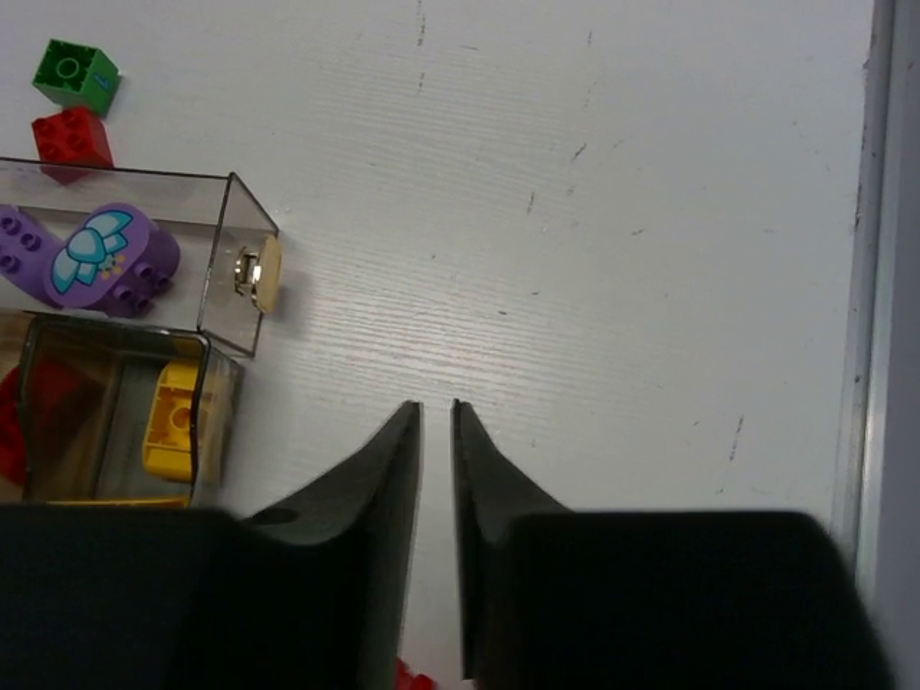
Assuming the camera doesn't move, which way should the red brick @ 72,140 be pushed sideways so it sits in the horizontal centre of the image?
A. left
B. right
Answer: B. right
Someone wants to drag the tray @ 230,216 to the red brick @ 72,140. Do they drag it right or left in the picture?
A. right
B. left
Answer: B. left
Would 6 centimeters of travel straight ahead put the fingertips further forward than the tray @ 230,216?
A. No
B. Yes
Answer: A. No
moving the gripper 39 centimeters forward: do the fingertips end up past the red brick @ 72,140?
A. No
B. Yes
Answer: B. Yes
